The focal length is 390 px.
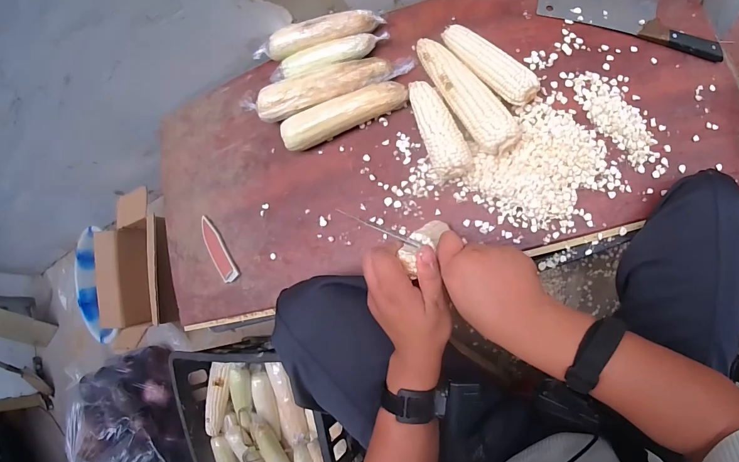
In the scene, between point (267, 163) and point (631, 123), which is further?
point (267, 163)

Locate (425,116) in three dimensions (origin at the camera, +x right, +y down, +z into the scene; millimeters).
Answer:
(65, -139, 450)

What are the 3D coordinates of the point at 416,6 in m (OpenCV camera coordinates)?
(0.055, -0.343, 0.514)

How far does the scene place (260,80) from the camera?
595 mm

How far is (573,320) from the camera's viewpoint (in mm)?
272

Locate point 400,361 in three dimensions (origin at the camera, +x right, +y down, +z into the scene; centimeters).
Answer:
(2.8, 13.1, 37.1)

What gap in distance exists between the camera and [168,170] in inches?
25.42

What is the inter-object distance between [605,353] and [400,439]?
0.221 m

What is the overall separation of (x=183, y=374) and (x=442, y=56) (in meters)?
0.770

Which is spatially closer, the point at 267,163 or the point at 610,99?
the point at 610,99

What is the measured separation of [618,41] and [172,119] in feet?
2.540

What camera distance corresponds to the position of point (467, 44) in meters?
0.433

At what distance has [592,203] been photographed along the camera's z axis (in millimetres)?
414

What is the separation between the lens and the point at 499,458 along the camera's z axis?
1.254ft

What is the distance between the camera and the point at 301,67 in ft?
1.714

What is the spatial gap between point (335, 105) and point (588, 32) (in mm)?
364

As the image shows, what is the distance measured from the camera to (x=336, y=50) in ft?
1.642

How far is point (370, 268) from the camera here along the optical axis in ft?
1.159

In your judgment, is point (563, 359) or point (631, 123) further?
point (631, 123)

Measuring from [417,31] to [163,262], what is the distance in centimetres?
70.4

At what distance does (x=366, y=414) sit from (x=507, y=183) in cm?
31.5
